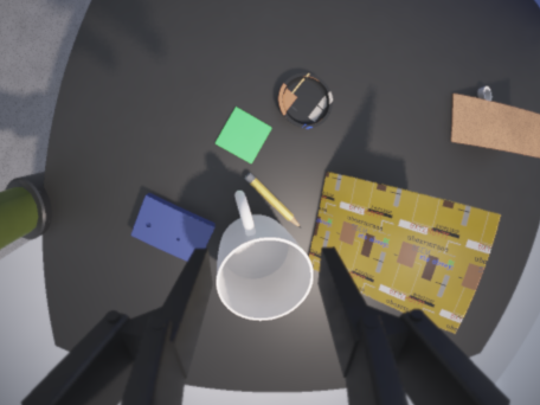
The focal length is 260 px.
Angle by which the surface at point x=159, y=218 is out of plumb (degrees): 90
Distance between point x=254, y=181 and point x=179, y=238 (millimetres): 115
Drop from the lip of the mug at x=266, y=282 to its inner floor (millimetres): 83
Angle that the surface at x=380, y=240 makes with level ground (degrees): 57
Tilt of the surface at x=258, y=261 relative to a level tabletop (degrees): 0
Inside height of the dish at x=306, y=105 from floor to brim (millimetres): 9
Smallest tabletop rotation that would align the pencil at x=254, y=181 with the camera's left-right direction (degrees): 46
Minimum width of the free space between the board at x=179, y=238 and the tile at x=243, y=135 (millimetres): 87
